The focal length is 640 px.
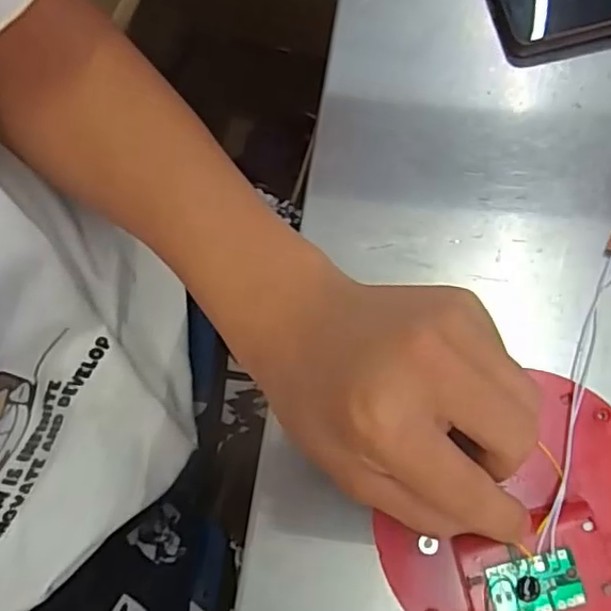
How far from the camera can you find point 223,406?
0.489 m

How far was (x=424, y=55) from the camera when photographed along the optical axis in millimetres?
334

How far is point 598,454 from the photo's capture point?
26.6 centimetres

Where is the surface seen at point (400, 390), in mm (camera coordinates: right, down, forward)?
(33, 28, 212)

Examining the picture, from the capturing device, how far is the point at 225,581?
0.473 m

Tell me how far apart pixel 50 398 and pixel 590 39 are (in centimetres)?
35.2

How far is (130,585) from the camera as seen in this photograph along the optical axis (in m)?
0.443

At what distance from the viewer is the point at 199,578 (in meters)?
0.463

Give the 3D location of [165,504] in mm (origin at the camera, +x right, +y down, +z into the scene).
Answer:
(-98, 146, 499)

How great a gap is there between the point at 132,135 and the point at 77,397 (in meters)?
0.166

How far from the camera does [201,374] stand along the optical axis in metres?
0.473

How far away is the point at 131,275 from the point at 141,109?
0.139m

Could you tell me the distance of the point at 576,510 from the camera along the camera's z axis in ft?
0.831

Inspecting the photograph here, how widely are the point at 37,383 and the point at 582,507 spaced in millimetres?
281

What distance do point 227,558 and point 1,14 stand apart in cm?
38.4

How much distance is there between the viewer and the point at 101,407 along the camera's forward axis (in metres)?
0.407

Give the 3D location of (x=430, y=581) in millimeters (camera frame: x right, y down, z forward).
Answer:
(56, 119, 274)
